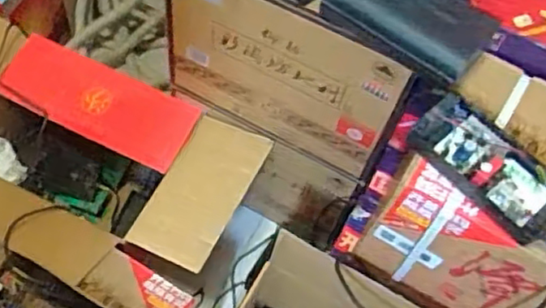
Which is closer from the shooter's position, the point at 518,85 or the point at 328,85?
the point at 518,85

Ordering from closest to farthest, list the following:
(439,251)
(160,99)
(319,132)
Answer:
(439,251) → (319,132) → (160,99)

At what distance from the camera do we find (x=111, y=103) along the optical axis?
3.801 feet

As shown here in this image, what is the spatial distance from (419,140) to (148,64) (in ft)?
2.777

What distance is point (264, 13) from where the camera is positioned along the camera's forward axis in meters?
0.879

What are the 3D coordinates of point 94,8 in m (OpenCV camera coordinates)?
(-0.406, -0.330, 1.438)

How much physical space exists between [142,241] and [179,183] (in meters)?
0.132

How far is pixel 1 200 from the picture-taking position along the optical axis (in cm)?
98.3

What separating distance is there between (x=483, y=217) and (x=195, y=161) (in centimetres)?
52.7

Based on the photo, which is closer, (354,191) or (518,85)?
(518,85)

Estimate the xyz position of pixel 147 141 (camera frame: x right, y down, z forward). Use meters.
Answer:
(-0.222, -0.022, 1.117)

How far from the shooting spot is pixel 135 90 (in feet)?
3.843

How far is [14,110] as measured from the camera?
1185 millimetres

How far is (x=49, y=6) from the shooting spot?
1.413 metres

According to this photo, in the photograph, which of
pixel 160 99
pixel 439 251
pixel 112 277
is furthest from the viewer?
pixel 160 99

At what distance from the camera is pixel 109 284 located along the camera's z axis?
0.923 metres

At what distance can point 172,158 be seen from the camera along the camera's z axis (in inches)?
43.93

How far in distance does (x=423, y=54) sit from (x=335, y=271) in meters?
0.315

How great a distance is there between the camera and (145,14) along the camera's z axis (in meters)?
1.500

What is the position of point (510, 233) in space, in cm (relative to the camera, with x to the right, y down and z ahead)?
(25.6, 8.7, 72.4)

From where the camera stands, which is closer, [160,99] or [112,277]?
[112,277]

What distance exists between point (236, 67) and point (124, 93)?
10.46 inches

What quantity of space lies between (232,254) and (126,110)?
38.6cm
